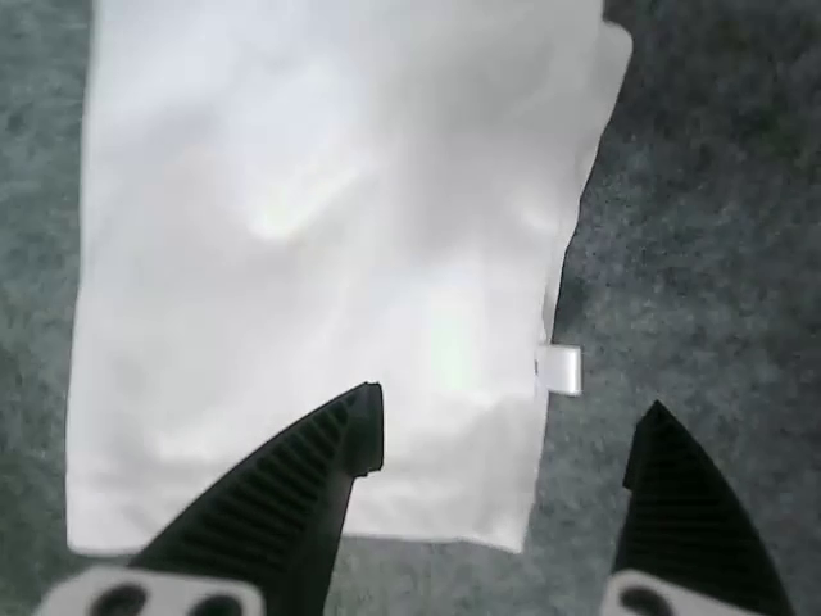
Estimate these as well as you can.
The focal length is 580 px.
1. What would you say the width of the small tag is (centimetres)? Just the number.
1.4
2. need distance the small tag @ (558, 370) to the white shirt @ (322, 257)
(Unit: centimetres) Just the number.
8.4
